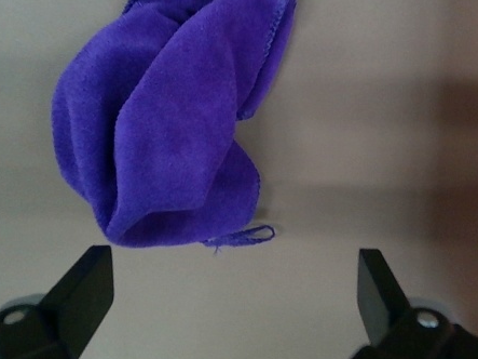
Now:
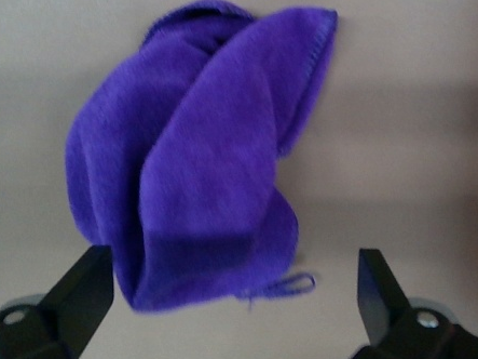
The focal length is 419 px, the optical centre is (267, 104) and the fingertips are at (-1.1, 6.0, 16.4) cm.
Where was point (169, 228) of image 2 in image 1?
[138, 169]
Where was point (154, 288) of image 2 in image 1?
[125, 218]
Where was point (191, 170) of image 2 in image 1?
[159, 121]
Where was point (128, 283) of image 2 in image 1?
[103, 216]
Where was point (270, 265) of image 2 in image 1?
[234, 215]
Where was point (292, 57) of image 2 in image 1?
[254, 29]
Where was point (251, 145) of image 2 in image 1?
[213, 103]
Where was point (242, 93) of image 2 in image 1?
[206, 58]
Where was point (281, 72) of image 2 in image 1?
[244, 43]
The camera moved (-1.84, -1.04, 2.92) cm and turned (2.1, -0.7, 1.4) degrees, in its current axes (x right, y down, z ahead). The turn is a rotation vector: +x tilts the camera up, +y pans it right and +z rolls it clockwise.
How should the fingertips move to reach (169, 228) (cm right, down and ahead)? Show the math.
Match in image 1: (138, 169)
Lens distortion: small
Without the rotation = (138, 169) rotated by (-2.1, 0.7, -1.4) degrees = (145, 188)
Parallax in y = 188 - 228 = -40 px
Pixels from centre = 188 - 104 = 84 px
Depth = (focal length × move down - pixels from centre × move ahead) / parallax = (419 × (-1.04) - 84 × 2.92) / (-40) = (-435.76 - 245.28) / (-40) = -681.04 / (-40) = 17.0 cm
Right of the camera = (x - centre x) × depth / focal length = (169 - 267) × 17.0 / 419 = -4.0 cm
Down from the camera = (y - centre y) × depth / focal length = (228 - 104) × 17.0 / 419 = 5.0 cm
Offset = (right, down, depth) - fingertips = (-4.0, 5.0, 17.0) - (-1.1, 6.0, 16.4) = (-2.9, -1.0, 0.6) cm
Between the fingers? maybe
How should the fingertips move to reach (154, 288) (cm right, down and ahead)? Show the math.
Match in image 1: (125, 218)
Lens distortion: small
Without the rotation = (125, 218) rotated by (-2.1, 0.7, -1.4) degrees = (132, 238)
Parallax in y = 238 - 288 = -50 px
Pixels from centre = 238 - 104 = 134 px
Depth = (focal length × move down - pixels from centre × move ahead) / parallax = (419 × (-1.04) - 134 × 2.92) / (-50) = (-435.76 - 391.28) / (-50) = -827.04 / (-50) = 16.5 cm
Right of the camera = (x - centre x) × depth / focal length = (154 - 267) × 16.5 / 419 = -4.4 cm
Down from the camera = (y - centre y) × depth / focal length = (288 - 104) × 16.5 / 419 = 7.2 cm
Offset = (right, down, depth) - fingertips = (-4.4, 7.2, 16.5) - (-1.1, 6.0, 16.4) = (-3.3, 1.2, 0.1) cm
Between the fingers? maybe
